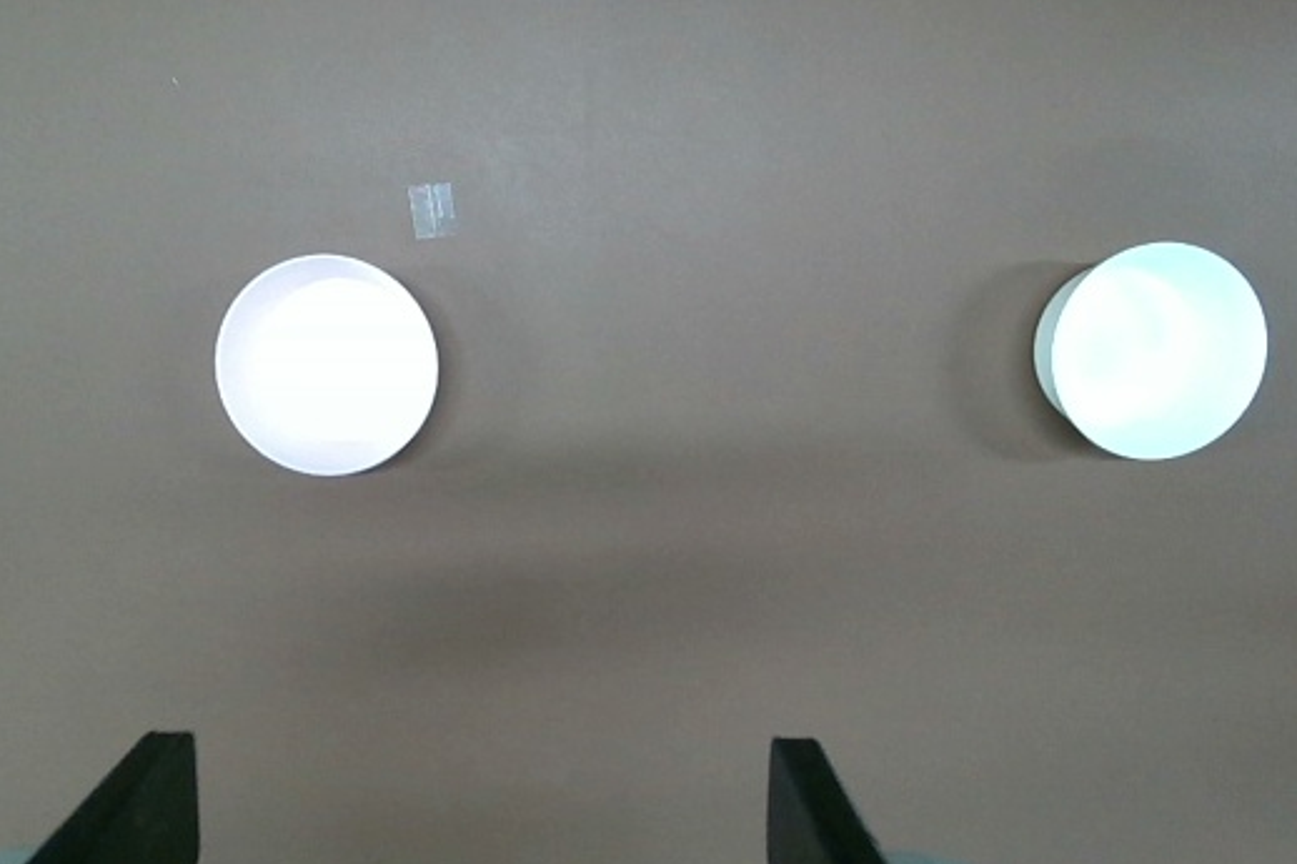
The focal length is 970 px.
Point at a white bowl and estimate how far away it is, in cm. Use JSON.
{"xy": [1153, 349], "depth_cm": 55.6}
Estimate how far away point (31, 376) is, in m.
0.57
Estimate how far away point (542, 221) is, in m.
0.56
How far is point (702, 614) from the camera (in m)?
0.59
